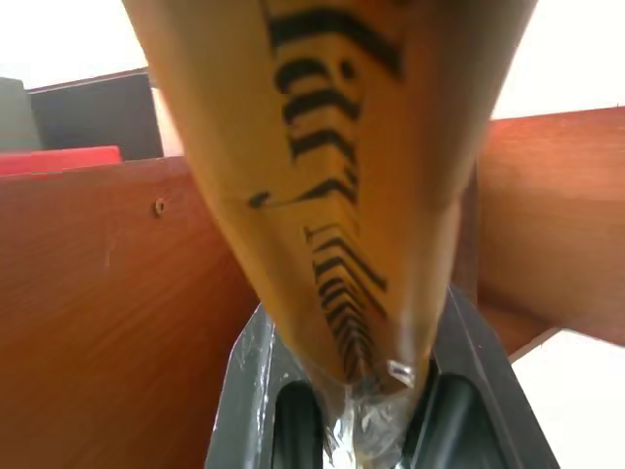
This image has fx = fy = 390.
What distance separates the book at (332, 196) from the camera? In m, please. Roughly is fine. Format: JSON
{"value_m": 0.04}
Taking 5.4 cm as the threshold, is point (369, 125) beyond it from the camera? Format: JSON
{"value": false}
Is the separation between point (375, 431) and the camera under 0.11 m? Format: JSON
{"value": true}
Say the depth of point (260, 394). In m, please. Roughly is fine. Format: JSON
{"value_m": 0.06}
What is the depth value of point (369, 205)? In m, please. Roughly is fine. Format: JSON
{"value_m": 0.04}
